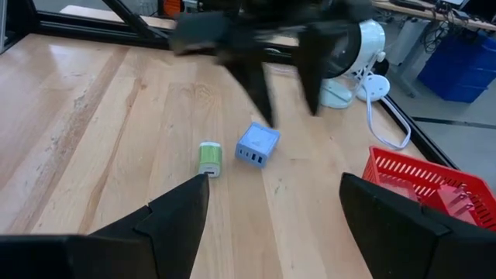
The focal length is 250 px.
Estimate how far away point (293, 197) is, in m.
0.310
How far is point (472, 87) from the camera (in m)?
2.500
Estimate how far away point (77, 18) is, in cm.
51.3
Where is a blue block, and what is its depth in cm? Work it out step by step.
Position in the image: (257, 143)
Endpoints: (242, 136), (272, 151)
Size in the image = √((272 − 242)² + (151 − 136)²) = 34 px
True size ≈ 4.4 cm
Distance from the camera = focal length × true size / size in the image = 250 × 4.4 / 34 = 32.4 cm
